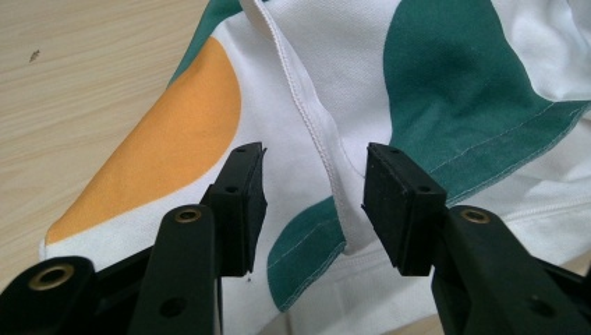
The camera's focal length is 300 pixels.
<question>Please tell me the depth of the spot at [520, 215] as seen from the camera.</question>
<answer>15.4 centimetres</answer>
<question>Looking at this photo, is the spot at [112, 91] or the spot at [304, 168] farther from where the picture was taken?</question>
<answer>the spot at [112, 91]</answer>
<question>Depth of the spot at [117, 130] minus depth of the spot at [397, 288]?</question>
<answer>8.1 centimetres</answer>
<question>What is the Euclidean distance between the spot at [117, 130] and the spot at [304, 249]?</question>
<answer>16.4 centimetres</answer>
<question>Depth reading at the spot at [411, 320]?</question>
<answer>12.9 centimetres</answer>
